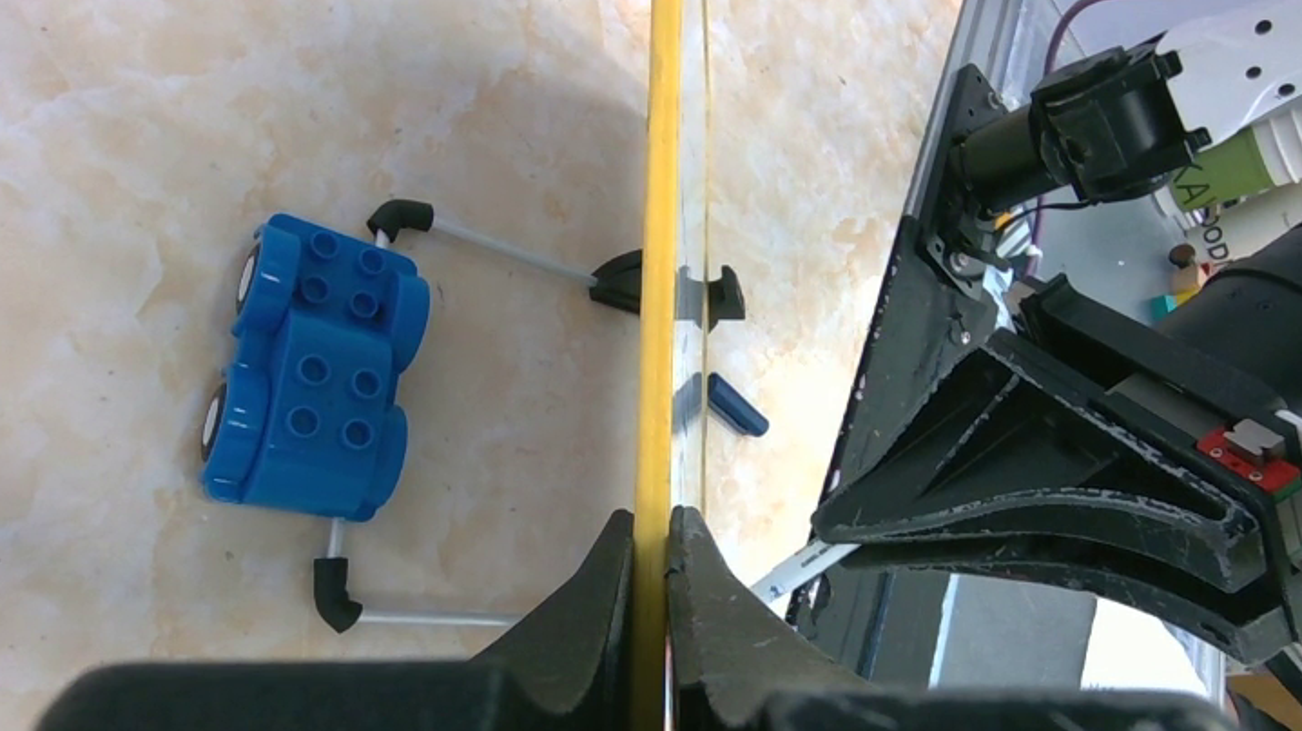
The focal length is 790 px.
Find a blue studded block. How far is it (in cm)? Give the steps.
Position in the image: (305, 418)
Endpoints: (236, 353), (394, 391)
Span in pixels = sqrt((394 - 236)^2 + (391 - 353)^2) = 163 px
Actual span ≈ 5.1 cm
Depth = focal length * actual span / span in pixels = 790 * 5.1 / 163 = 24.7 cm
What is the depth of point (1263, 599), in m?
0.185
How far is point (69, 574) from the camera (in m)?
0.220
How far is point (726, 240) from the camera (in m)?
0.414
